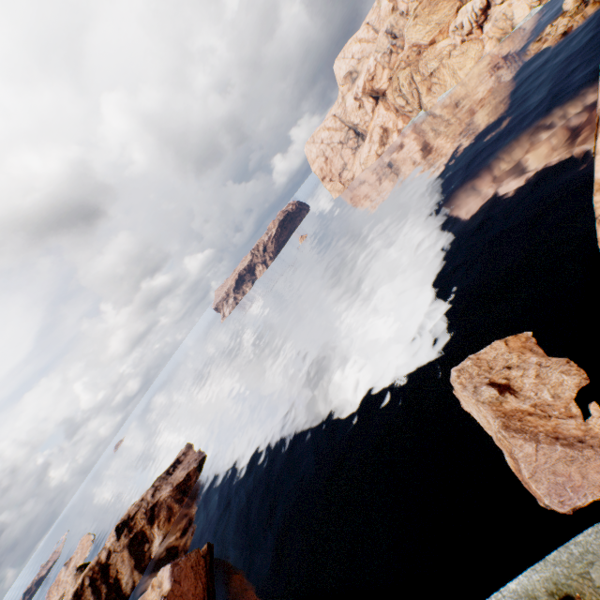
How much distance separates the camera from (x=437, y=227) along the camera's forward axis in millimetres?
52938

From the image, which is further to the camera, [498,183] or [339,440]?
[498,183]

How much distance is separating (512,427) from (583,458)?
401 cm

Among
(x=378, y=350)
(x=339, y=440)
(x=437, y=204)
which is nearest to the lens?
(x=339, y=440)

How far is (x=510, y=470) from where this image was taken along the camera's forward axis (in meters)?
22.5

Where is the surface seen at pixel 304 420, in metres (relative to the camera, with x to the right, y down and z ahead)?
(0.70, 19.90, 49.56)

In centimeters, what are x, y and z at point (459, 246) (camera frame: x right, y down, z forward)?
(2364, -797, 4438)

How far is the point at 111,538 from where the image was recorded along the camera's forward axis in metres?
66.0

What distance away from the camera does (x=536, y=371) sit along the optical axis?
24734 mm

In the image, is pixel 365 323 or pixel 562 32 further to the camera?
pixel 562 32

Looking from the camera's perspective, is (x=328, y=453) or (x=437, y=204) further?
(x=437, y=204)

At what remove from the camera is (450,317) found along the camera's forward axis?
37.1m

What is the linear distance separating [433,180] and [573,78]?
82.0 ft

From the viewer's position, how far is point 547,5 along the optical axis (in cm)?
7631

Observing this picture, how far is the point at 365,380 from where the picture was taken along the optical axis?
43125mm

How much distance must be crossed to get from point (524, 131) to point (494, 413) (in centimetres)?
4921

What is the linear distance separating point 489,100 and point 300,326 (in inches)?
2704

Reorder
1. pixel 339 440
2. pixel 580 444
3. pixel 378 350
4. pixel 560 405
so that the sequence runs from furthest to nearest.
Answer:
pixel 378 350 → pixel 339 440 → pixel 560 405 → pixel 580 444

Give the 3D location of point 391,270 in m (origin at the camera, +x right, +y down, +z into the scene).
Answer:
(17.35, -5.60, 56.94)

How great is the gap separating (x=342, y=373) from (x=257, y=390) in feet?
110

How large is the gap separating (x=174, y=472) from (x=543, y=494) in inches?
3221

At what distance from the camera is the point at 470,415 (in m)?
27.6

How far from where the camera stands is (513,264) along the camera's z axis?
34.2m
